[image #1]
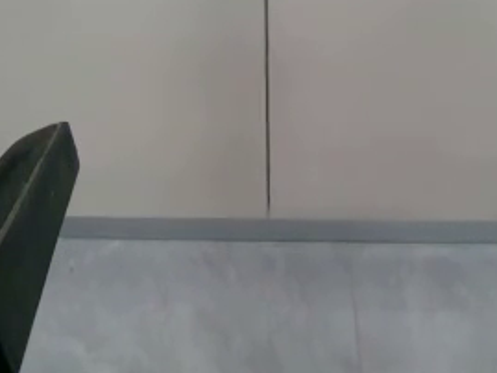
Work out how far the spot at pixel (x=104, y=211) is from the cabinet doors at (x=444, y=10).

49.1 centimeters

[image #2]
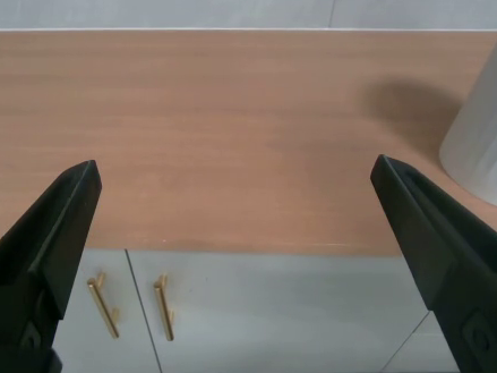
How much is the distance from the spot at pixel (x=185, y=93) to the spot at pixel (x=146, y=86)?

6.9 centimeters

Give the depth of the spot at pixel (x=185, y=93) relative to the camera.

56.8 centimeters

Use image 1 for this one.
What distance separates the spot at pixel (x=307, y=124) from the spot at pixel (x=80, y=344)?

43.3 centimeters

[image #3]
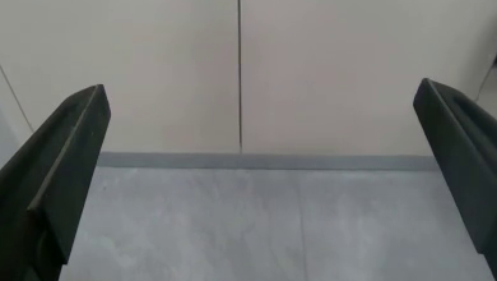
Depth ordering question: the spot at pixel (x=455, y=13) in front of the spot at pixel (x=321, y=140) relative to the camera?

yep

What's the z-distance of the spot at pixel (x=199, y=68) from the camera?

64.7 centimeters

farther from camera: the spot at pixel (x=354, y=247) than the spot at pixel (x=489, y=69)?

yep

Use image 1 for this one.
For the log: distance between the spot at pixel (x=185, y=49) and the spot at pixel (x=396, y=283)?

47.1 centimeters

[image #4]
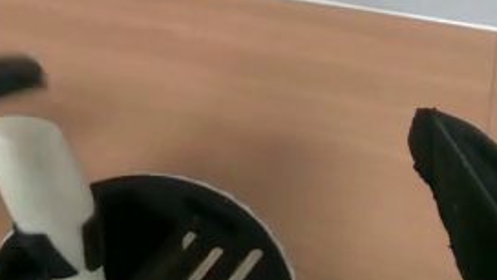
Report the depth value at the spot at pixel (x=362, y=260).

46.8 centimeters

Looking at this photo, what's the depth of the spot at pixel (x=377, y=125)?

56.2 centimeters

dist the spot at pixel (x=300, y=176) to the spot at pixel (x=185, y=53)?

20.5 centimeters

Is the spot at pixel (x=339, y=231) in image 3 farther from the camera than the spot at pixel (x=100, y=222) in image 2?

yep

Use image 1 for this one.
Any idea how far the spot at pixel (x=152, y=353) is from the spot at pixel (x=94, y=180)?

24.6 centimeters

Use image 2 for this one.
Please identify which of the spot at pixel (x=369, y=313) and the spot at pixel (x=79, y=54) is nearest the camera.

the spot at pixel (x=369, y=313)

